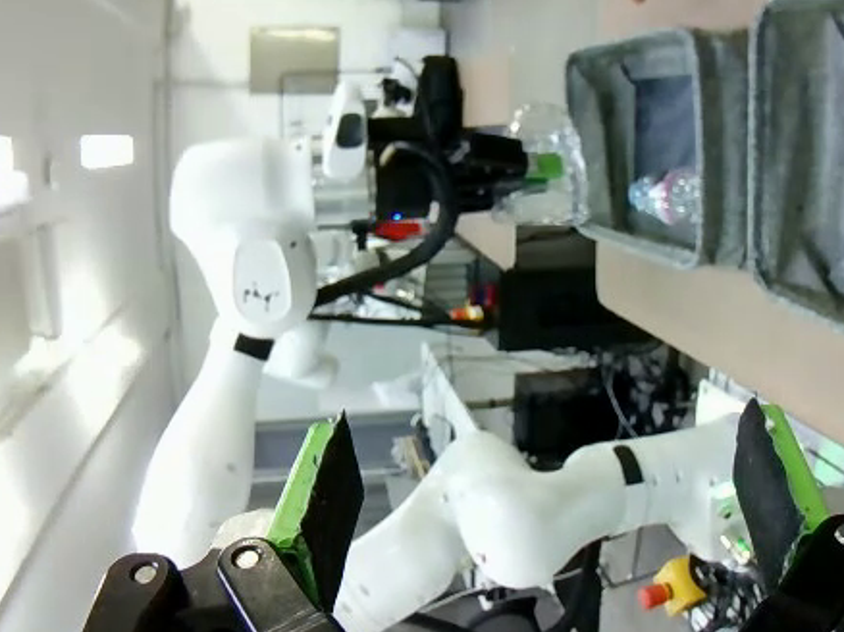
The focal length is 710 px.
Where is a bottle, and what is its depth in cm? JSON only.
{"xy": [669, 197], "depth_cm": 67.6}
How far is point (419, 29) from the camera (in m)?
5.532
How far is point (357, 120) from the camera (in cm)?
57.0
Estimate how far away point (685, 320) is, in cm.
76.2
